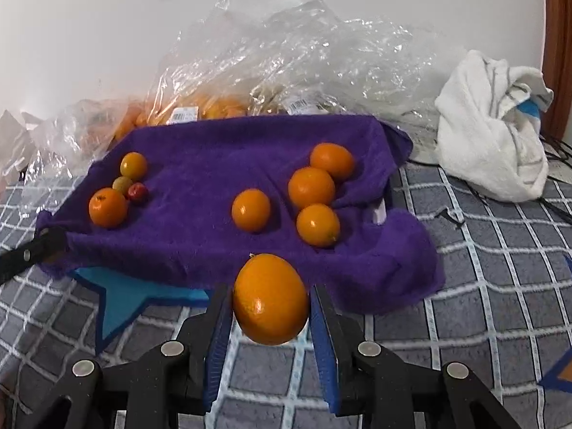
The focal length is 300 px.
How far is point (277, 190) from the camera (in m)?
0.28
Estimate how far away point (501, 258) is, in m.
0.18
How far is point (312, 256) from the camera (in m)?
0.18
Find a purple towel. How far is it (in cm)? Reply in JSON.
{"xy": [397, 257], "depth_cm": 16.6}
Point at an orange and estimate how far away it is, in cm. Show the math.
Pixel: (268, 290)
Edge pixels: (236, 317), (301, 281)
Size in pixels = sqrt((301 - 236)^2 + (317 - 281)^2) = 74 px
Real size ≈ 2.9 cm
Depth = focal length * real size / size in pixels = 300 * 2.9 / 74 = 11.8 cm
